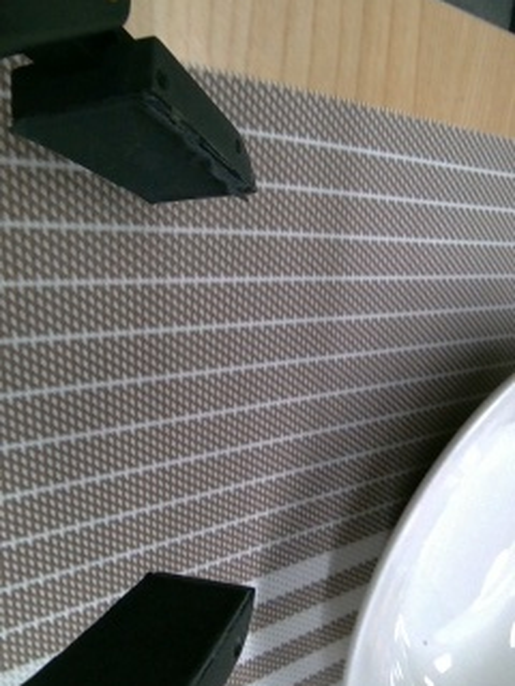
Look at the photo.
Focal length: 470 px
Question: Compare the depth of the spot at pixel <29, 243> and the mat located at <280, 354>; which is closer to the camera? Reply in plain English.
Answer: The spot at pixel <29, 243> is in front.

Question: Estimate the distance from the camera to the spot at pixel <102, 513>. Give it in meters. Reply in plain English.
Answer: Estimated at 0.124 metres.

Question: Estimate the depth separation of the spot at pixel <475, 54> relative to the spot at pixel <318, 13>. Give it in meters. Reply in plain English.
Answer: Approximately 0.030 metres.

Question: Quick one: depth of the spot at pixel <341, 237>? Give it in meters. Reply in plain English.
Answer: It's about 0.144 metres away.

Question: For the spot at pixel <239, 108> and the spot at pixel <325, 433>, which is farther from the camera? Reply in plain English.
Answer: The more distant is the spot at pixel <325, 433>.

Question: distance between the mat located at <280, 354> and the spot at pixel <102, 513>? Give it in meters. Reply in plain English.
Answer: ~0.067 metres

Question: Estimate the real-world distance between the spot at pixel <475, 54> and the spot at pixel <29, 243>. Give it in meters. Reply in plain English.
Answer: They're about 0.153 metres apart.

